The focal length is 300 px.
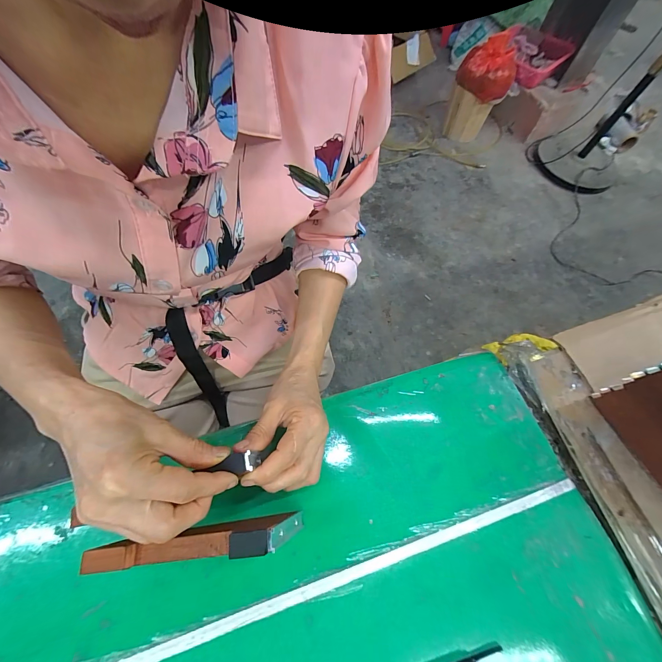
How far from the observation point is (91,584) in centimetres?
25.8

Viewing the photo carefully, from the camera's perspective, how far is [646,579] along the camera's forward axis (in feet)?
0.904

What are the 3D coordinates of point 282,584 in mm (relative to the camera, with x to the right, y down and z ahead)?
(-42, 219, 261)

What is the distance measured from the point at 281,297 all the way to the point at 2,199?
0.291m

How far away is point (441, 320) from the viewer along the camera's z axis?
118.3cm

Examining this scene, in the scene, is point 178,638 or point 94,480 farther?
point 178,638

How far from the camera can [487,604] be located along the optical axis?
0.263 meters

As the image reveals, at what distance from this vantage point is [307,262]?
0.364 metres

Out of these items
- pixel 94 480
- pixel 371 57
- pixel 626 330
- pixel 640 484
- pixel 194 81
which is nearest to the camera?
pixel 194 81

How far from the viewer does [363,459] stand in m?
0.311

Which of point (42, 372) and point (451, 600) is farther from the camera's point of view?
point (451, 600)

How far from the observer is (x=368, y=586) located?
10.40 inches

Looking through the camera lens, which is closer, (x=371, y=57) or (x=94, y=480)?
(x=94, y=480)

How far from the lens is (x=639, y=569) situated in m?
0.279

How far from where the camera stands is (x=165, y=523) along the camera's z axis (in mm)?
189

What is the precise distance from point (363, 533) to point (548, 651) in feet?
0.558

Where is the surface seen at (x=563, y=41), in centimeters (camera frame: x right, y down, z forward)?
(112.3, -139.9, 146.1)

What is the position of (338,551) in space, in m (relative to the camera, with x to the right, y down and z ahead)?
(0.007, 0.200, 0.275)

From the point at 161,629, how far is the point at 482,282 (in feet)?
4.274

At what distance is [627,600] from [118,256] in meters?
0.499

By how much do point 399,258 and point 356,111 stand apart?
1.128m

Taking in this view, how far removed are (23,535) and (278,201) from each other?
367mm

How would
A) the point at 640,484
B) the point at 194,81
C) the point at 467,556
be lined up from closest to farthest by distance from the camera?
the point at 194,81, the point at 467,556, the point at 640,484
